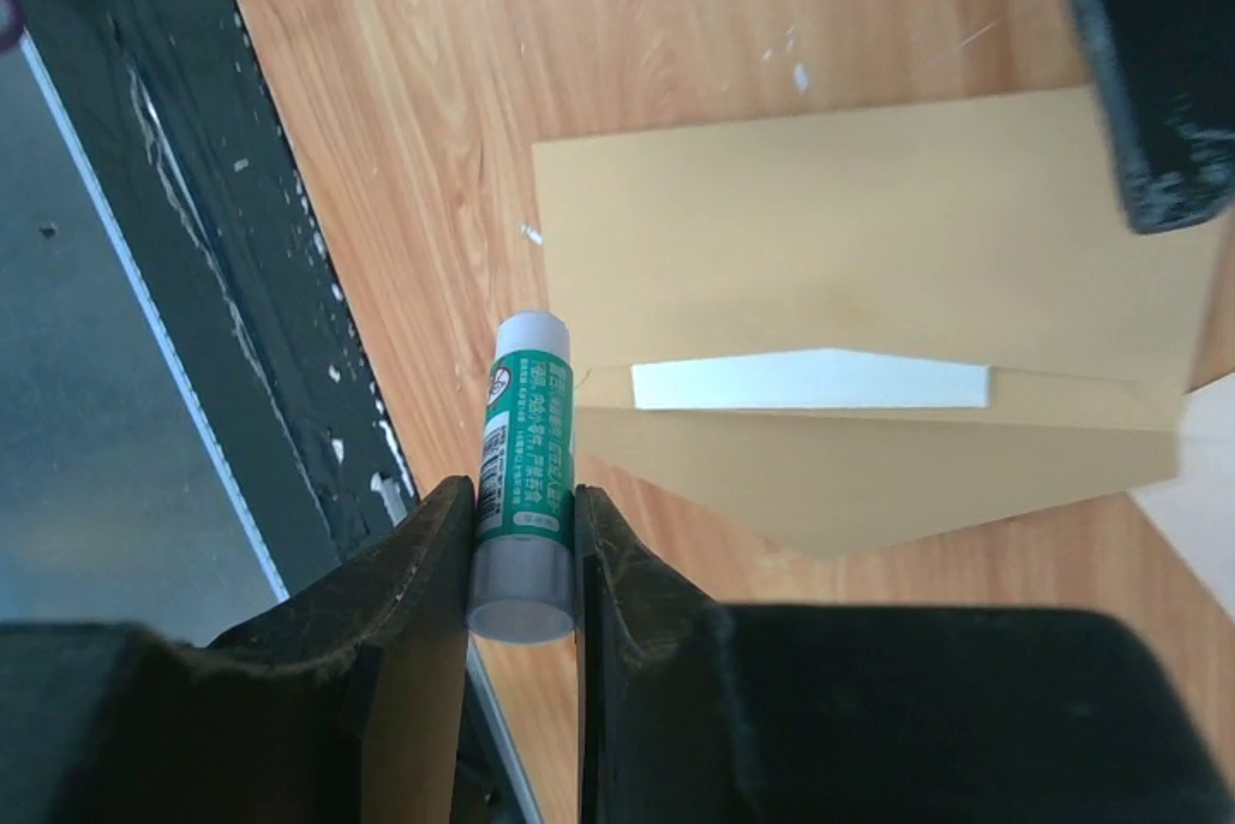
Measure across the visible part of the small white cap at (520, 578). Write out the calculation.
Actual span ≈ 1.9 cm
Edge pixels: (520, 536), (520, 644)
Apparent span = 644 − 536 = 108 px
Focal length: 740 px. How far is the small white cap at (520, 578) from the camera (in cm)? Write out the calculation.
Depth = focal length × actual span ÷ apparent span = 740 × 1.9 ÷ 108 = 13.0 cm
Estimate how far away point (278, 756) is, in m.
0.05
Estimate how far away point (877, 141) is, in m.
0.24
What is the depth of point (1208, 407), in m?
0.24
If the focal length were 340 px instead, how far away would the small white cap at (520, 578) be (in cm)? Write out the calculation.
Depth = focal length × actual span ÷ apparent span = 340 × 1.9 ÷ 108 = 6.0 cm
